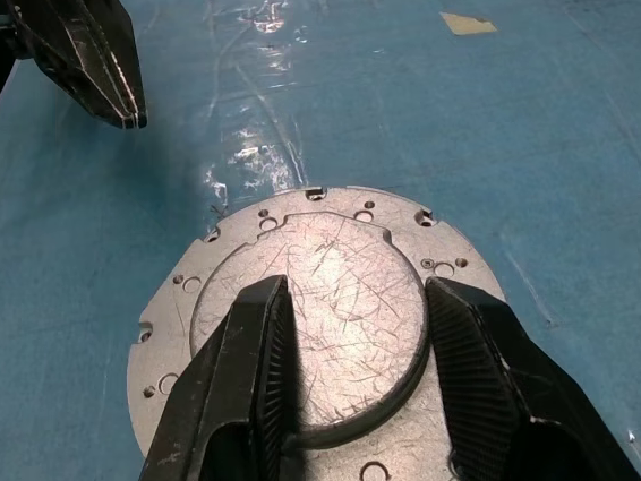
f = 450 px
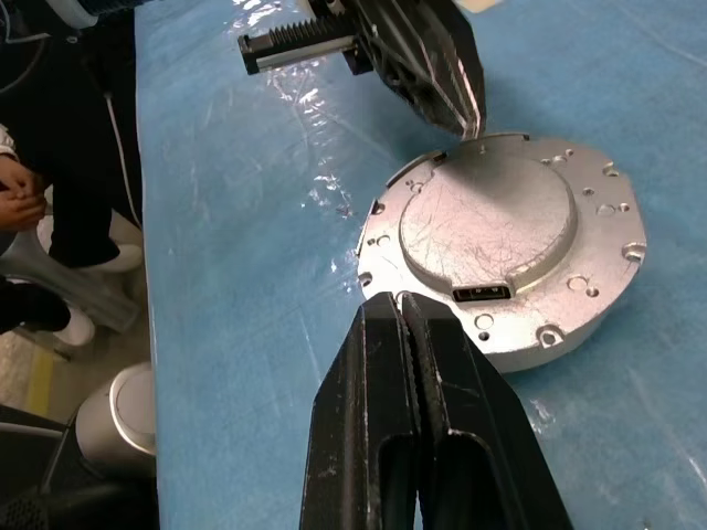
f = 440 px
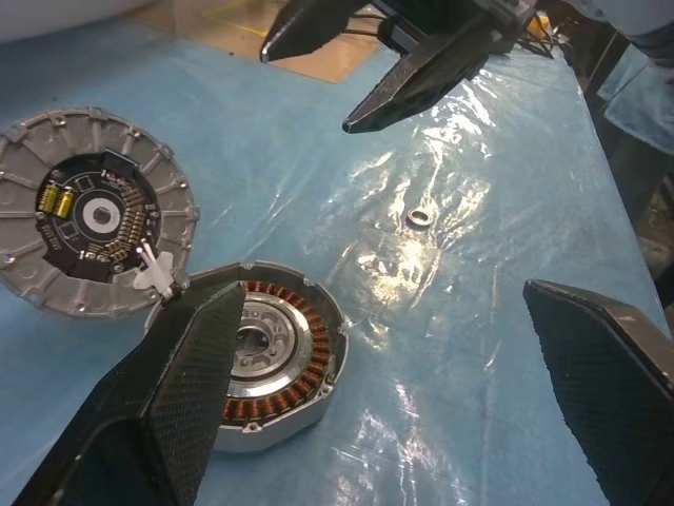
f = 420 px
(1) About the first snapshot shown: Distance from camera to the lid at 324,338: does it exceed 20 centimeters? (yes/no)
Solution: No.
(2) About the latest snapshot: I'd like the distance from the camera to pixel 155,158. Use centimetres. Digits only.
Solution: 18.7
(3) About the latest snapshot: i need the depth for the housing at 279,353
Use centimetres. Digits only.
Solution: 19.1
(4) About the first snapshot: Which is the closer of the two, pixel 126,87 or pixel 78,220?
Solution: pixel 126,87
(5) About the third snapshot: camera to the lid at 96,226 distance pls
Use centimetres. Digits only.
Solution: 17.5
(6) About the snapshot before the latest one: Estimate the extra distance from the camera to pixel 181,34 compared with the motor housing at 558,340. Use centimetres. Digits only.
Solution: 36.4
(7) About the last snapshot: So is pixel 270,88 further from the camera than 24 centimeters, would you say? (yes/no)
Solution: Yes.
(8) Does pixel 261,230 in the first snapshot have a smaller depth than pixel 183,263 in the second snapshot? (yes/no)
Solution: Yes.
